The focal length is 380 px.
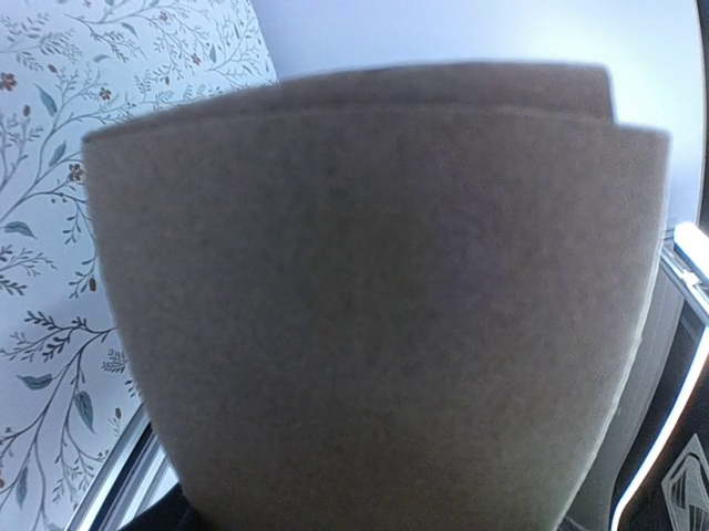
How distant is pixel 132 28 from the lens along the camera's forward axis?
30.6 centimetres

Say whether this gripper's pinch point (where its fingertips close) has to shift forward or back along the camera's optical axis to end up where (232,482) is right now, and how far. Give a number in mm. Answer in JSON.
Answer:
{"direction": "back", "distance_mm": 39}

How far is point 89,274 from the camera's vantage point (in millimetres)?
247

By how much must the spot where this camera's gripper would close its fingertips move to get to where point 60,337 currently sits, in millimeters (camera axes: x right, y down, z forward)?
(-208, 3, 119)

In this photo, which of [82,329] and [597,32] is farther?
[597,32]

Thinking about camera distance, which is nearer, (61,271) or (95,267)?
(61,271)

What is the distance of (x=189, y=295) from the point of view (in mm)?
47

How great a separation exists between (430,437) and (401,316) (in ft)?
0.064

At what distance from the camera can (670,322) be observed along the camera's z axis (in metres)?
2.019

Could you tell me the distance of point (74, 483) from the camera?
18.6 centimetres

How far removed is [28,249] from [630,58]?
95.2 centimetres

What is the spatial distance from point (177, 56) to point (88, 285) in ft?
0.981

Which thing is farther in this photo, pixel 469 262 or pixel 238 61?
pixel 238 61

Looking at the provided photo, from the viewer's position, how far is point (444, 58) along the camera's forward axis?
25.29 inches

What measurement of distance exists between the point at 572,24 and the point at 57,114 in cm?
81.0

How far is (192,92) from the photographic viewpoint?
1.335ft

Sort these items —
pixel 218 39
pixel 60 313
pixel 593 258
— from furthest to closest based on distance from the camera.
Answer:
pixel 218 39 → pixel 60 313 → pixel 593 258

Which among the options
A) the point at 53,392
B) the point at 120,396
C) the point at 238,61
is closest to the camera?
the point at 53,392

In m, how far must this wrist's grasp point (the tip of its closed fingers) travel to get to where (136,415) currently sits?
0.259

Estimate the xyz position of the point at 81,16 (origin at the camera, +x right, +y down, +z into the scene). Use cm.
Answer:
(-25.1, -22.7, 23.8)

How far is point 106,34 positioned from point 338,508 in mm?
414

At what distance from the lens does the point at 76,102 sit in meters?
0.243

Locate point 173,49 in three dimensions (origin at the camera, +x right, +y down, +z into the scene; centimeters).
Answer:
(-21.4, -25.4, 37.3)

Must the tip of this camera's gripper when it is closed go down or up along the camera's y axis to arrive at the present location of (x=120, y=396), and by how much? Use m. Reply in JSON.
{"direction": "down", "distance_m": 0.057}

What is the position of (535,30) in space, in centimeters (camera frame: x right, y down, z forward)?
(35.3, -43.9, 57.3)

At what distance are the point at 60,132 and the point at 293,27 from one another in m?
0.573

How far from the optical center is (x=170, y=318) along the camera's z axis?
48 millimetres
